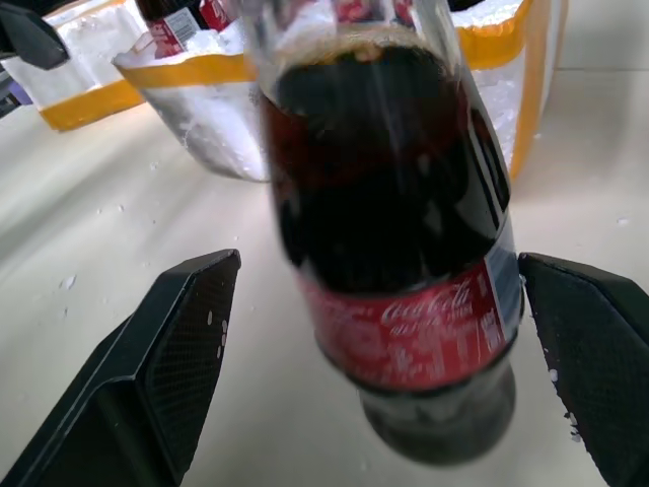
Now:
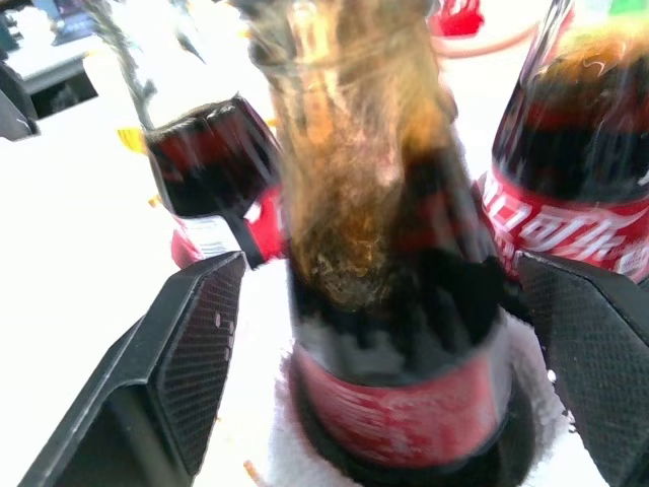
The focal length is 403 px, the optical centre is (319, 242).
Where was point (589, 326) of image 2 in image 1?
on the gripper
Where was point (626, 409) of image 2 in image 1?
on the gripper
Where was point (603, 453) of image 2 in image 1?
on the gripper
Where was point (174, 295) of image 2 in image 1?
on the gripper
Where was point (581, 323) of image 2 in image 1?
on the gripper
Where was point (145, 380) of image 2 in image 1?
on the gripper
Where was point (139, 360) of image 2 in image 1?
on the gripper
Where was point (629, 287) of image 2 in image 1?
on the gripper
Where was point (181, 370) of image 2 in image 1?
on the gripper
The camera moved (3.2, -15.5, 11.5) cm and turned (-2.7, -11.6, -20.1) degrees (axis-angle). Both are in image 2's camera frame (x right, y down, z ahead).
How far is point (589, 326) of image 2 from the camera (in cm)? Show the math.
Match in image 1: it moves with the camera, so can't triangulate
Depth ≈ 7.2 cm
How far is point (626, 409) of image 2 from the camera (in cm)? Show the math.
Match in image 1: it moves with the camera, so can't triangulate
Depth ≈ 6.4 cm
